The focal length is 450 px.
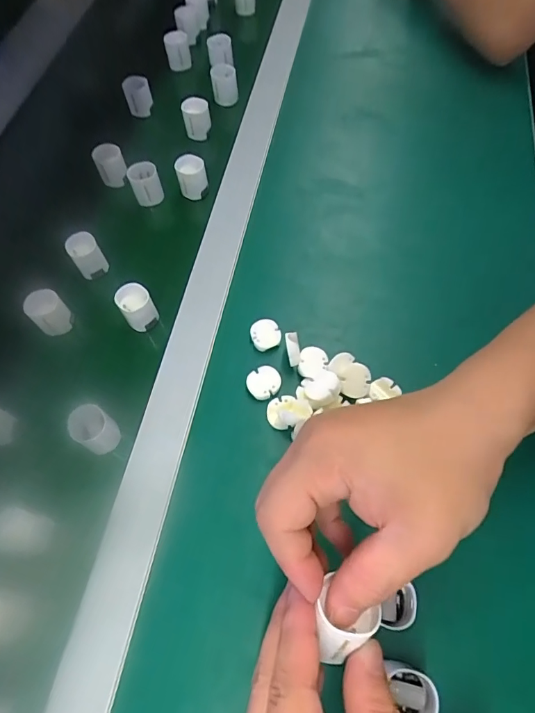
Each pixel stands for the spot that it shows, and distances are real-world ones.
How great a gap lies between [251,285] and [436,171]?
0.334 meters

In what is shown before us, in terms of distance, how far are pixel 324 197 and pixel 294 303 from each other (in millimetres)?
128

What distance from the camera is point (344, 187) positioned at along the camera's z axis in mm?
470

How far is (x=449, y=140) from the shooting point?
1.915 ft

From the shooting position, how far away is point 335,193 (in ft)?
1.532

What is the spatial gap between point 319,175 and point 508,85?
1.050 ft

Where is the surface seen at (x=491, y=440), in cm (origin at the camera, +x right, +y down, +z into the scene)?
(10.2, 3.8, 20.3)

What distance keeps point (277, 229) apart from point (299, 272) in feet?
0.175

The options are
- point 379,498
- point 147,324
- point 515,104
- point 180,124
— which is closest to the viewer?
point 379,498

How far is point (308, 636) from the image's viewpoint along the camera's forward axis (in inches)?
7.61

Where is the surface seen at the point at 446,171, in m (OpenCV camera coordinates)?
(0.240, -0.247, 0.597)

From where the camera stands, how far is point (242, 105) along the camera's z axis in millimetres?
535

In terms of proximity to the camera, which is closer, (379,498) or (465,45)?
(379,498)

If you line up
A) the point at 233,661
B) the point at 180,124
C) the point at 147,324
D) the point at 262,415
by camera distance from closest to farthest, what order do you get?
the point at 233,661 < the point at 262,415 < the point at 147,324 < the point at 180,124

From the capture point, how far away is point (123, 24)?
0.635m

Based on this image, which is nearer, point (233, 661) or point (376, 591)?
point (376, 591)

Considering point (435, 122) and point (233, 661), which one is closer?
point (233, 661)

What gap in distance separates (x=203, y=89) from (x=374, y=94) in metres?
0.209

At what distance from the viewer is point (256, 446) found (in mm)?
351

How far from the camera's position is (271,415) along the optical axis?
1.164 ft

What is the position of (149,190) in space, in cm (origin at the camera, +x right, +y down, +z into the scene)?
(-12.6, -17.8, 47.6)

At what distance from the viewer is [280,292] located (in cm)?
42.1

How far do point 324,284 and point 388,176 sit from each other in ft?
0.510
